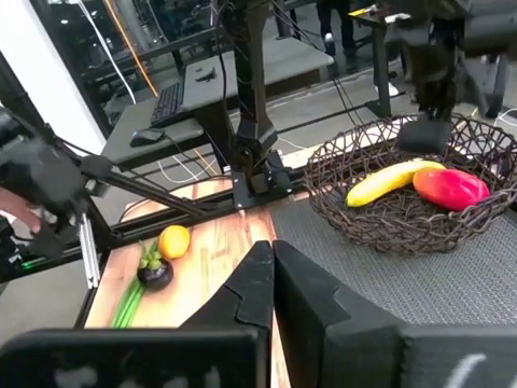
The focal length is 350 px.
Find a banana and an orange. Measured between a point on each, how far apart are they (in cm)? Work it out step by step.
Banana: at (392, 177), depth: about 61.2 cm
Orange: at (175, 237), depth: about 67.2 cm
Gap across the image: about 41.0 cm
Depth gap = 67.2 - 61.2 = 6.0 cm
Straight-line distance = sqrt(gap across the image^2 + depth gap^2) = sqrt(41.0^2 + 6.0^2) = 41.4 cm
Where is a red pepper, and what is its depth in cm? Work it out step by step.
Location: (449, 188)
Edges: (444, 207), (456, 171)
Apparent size = sqrt((456 - 444)^2 + (207 - 171)^2) = 38 px
Physical size: about 5.8 cm
Distance from the camera = focal length * physical size / apparent size = 350 * 5.8 / 38 = 53.4 cm
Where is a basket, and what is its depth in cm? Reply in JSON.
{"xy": [400, 225], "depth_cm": 43.9}
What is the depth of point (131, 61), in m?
3.453
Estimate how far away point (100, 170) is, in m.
0.690
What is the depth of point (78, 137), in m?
3.485
